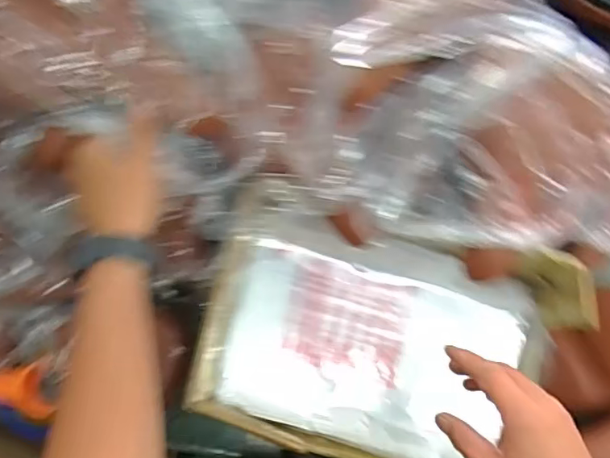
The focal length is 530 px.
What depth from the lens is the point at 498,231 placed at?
554 millimetres

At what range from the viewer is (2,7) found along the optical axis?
1.491 feet

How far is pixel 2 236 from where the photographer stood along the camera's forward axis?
61.8 cm

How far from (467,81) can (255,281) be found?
0.38m

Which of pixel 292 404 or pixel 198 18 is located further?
pixel 292 404

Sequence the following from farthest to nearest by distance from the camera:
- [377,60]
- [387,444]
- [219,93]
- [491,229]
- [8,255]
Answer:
[387,444] > [8,255] > [491,229] > [219,93] > [377,60]

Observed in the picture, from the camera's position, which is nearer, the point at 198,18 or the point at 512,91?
the point at 198,18

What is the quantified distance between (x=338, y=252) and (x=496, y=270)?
0.29 m

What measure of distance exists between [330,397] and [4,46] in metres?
0.57

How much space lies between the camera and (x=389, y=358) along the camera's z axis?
2.483 feet

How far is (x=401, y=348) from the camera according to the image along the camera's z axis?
75.6 cm

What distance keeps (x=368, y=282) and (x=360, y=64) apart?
398 millimetres

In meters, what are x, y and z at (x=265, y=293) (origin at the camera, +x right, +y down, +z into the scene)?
(-0.057, 0.092, 0.749)

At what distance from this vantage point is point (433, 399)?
0.74 m

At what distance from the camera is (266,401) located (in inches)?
28.44

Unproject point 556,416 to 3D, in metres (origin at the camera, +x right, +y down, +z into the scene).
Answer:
(0.191, 0.143, 0.403)

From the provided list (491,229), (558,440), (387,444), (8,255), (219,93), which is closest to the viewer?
(558,440)

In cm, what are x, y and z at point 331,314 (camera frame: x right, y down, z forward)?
(3.8, 12.4, 76.3)

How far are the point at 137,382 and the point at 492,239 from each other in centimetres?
37.4

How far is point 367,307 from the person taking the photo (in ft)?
2.52

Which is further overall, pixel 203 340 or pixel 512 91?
pixel 203 340

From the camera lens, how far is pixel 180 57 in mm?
477

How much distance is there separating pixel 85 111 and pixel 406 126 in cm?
31.5
